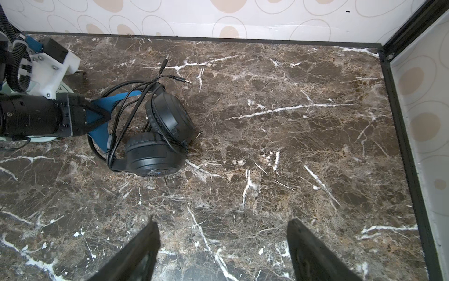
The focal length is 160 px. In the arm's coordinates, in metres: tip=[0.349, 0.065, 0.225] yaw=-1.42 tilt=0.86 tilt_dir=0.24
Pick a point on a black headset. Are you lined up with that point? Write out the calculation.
Black headset: at (153, 156)
Where the gripper would land, going straight down: (233, 214)
Gap right in the picture ≈ -0.118 m
Gap up in the picture ≈ 0.080 m
Picture right, in the arm's axes = (cos(yaw), sin(yaw)) = (cos(-1.42), sin(-1.42)) = (0.150, -0.989)
Picture up, in the arm's axes = (-sin(yaw), cos(yaw)) = (0.989, 0.150)
Move = gap right * picture right + gap up * picture up = -0.118 * (0.150, -0.989) + 0.080 * (0.989, 0.150) = (0.061, 0.129) m
Target = tip + move = (0.349, 0.065) + (0.061, 0.129) = (0.410, 0.194) m
Distance to move = sqrt(0.061^2 + 0.129^2) = 0.143 m
Lined up (within 0.02 m)? 0.143 >= 0.02, so no
